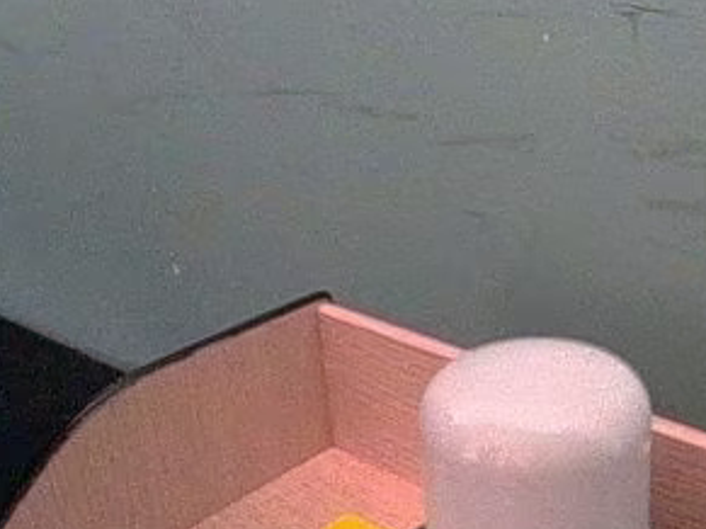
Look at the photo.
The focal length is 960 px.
Prompt: Ranking point <175, 49> and point <454, 454> by distance from the camera, which comes out farther?
Response: Point <175, 49> is further.

Prompt: Say whether point <127, 268> is located less than 29 cm from the camera that shot this.
Response: No

Prompt: Point <76, 192> vs point <238, 175>: how much deeper into the scene is the first?
Response: by 11.3 cm

Prompt: Any idea how far point <127, 268> is from point <238, 175>?
Response: Around 13.3 cm, point to point.

Prompt: Need depth of point <166, 464> from the camera.
Response: Somewhere near 28.9 cm.

